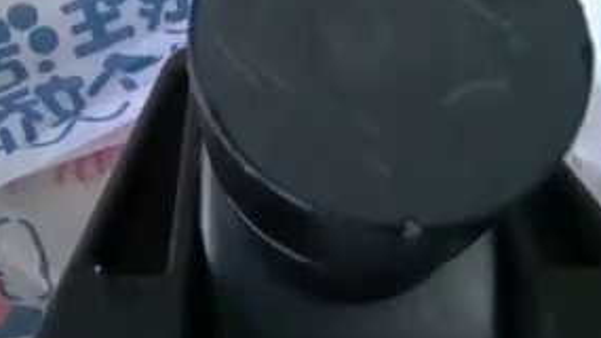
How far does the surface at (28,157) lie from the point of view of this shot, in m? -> ~0.202 m
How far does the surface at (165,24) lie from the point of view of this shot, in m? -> ~0.225 m
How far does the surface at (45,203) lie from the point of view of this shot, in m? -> ~0.203 m
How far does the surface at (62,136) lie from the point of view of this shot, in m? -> ~0.205 m
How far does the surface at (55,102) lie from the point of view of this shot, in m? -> ~0.208 m
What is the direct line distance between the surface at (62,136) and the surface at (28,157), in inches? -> ~0.5 in
